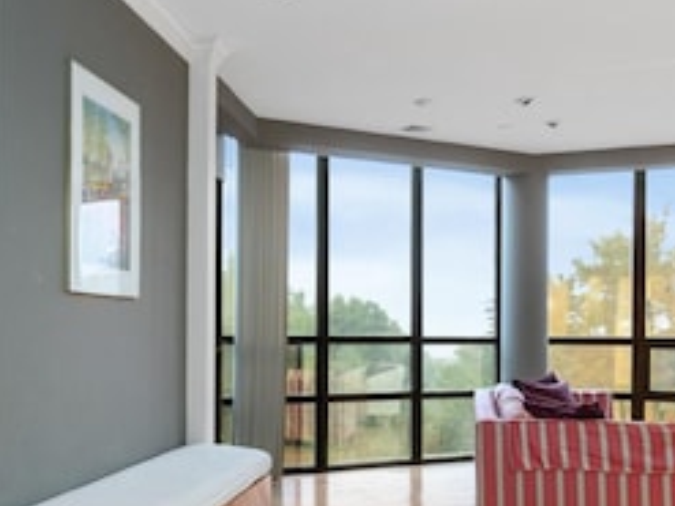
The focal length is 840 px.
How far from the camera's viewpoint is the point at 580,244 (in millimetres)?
7962

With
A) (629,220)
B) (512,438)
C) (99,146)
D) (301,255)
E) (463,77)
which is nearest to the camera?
(99,146)

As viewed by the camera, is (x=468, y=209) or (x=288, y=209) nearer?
(x=288, y=209)

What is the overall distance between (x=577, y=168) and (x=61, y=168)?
5.63 meters

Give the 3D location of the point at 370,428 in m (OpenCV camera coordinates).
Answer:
(0.24, 1.43, 6.96)

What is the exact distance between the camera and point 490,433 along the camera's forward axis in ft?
14.3

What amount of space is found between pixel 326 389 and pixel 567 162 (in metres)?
2.81

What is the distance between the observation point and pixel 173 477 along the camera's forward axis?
3.19 m

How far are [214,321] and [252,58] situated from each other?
150 cm

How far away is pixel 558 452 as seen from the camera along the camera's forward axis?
4.25 meters

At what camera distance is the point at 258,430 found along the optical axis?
19.3 ft

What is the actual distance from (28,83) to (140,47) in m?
1.15

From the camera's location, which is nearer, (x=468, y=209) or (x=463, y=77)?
(x=463, y=77)

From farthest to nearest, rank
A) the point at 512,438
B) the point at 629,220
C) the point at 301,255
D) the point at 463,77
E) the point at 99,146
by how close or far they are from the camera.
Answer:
the point at 629,220, the point at 301,255, the point at 463,77, the point at 512,438, the point at 99,146

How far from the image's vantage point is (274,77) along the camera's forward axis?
527 centimetres

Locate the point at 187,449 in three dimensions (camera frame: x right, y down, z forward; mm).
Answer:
(-724, 954, 3947)

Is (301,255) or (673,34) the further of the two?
(301,255)

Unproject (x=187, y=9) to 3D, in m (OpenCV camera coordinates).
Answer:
(-0.73, -1.14, 4.04)

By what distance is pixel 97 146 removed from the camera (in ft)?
10.4

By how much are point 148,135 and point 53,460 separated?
1.69 m

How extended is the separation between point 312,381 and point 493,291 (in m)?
1.97

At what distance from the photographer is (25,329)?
259 centimetres

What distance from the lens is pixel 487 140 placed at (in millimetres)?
7253
